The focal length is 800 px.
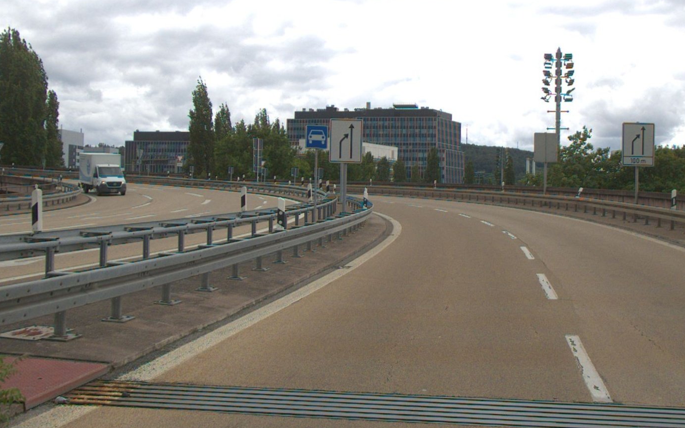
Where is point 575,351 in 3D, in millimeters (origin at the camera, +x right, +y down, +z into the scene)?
(2316, 1305, 7896)

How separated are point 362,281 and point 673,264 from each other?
6.91 metres

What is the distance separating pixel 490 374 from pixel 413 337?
1742 mm

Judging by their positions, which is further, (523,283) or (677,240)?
(677,240)

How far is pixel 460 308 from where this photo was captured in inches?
426

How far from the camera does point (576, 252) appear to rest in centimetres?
1906

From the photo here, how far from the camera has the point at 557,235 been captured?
958 inches

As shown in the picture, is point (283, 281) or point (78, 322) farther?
point (283, 281)

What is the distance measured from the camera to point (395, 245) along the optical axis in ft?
72.1

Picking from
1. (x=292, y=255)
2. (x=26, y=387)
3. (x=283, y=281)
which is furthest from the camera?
(x=292, y=255)

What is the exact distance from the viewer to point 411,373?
7.12m

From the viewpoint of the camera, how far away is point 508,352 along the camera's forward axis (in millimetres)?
7881

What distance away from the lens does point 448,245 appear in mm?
21758

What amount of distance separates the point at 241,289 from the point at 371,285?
88.2 inches

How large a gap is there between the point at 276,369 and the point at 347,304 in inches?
162

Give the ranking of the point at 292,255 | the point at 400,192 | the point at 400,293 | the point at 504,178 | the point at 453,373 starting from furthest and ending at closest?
1. the point at 400,192
2. the point at 504,178
3. the point at 292,255
4. the point at 400,293
5. the point at 453,373

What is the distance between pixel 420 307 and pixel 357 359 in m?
3.42

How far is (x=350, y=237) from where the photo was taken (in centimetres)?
2338

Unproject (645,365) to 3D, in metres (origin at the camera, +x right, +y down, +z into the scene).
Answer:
(2.83, 1.35, 7.40)

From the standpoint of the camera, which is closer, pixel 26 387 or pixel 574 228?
pixel 26 387

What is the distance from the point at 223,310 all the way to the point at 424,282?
446 cm

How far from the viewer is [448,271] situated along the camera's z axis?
15304 millimetres

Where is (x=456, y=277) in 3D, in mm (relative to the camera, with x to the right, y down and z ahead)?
(2046, 1086, 14382)
